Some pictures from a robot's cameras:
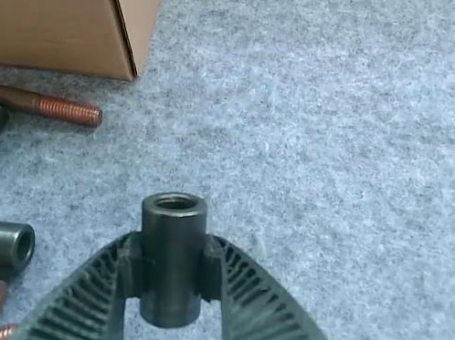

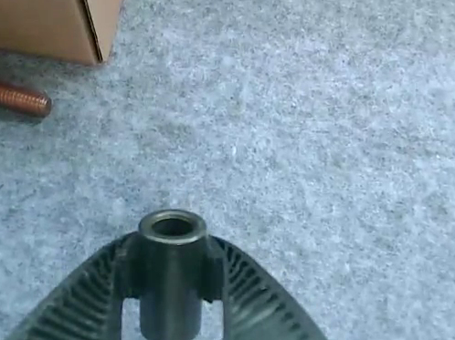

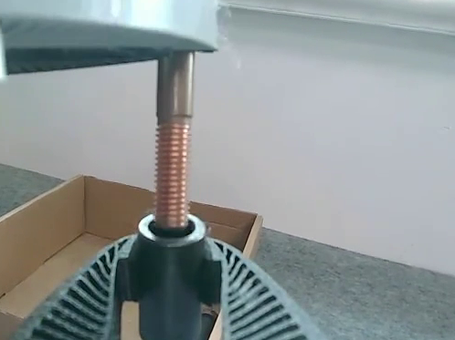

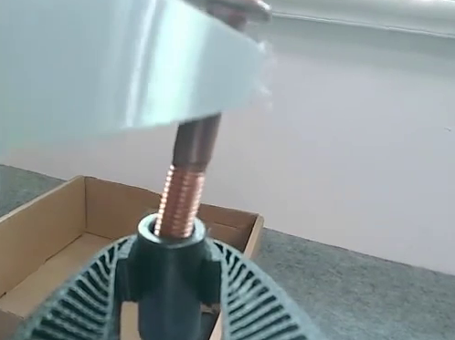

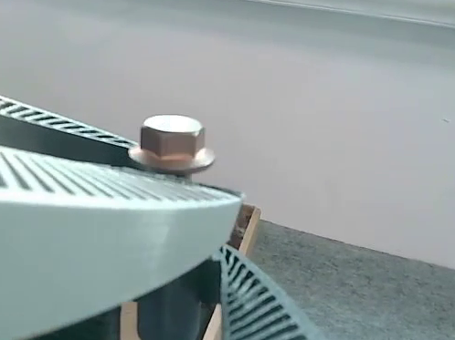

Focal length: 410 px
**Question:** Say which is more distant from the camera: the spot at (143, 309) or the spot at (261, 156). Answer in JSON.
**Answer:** {"result": "spot at (261, 156)"}

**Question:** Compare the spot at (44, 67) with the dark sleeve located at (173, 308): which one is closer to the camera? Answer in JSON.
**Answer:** {"result": "dark sleeve located at (173, 308)"}

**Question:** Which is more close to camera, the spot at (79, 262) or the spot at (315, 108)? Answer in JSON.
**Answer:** {"result": "spot at (79, 262)"}

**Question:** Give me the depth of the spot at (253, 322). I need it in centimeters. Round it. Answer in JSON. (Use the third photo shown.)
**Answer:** {"result_cm": 9}

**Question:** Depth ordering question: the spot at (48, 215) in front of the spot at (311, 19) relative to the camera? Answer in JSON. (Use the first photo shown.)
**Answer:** {"result": true}

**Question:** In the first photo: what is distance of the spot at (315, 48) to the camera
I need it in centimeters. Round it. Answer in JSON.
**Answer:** {"result_cm": 20}

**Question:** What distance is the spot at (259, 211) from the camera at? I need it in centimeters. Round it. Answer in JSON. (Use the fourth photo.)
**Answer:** {"result_cm": 48}

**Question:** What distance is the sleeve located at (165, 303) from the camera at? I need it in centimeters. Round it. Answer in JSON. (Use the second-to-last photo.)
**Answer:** {"result_cm": 11}

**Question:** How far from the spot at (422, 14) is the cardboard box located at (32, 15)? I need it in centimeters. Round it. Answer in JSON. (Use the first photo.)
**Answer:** {"result_cm": 18}

